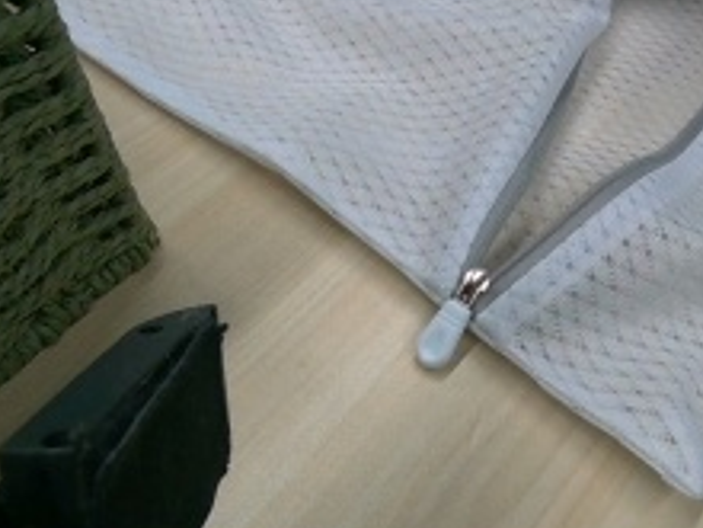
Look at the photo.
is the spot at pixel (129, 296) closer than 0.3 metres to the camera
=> Yes.
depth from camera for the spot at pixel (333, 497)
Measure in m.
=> 0.165 metres.
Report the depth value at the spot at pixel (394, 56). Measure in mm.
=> 246 millimetres.
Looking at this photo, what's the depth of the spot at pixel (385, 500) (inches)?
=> 6.4 inches.
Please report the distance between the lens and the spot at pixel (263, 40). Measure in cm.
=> 25.8 centimetres.
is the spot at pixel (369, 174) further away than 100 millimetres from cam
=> Yes.
